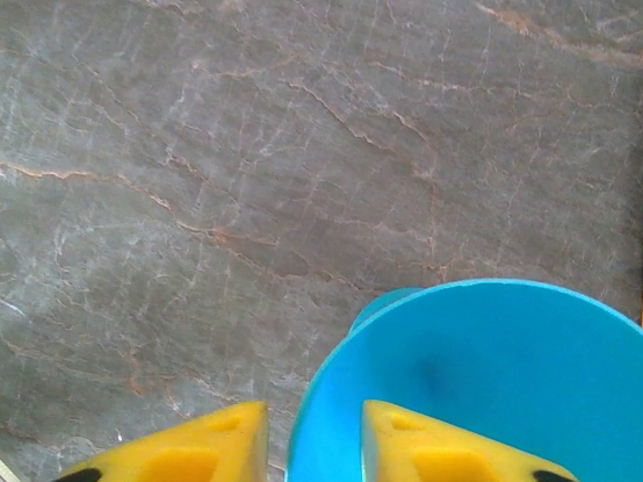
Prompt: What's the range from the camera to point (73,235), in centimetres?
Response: 27.5 centimetres from the camera.

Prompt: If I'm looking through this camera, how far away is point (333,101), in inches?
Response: That's 10.5 inches.

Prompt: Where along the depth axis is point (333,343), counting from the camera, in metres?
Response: About 0.255 metres.

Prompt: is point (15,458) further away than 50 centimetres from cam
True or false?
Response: false

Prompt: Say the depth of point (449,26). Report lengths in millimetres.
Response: The camera is 264 millimetres from point (449,26).

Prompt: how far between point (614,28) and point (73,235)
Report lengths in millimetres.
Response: 336 millimetres or so.

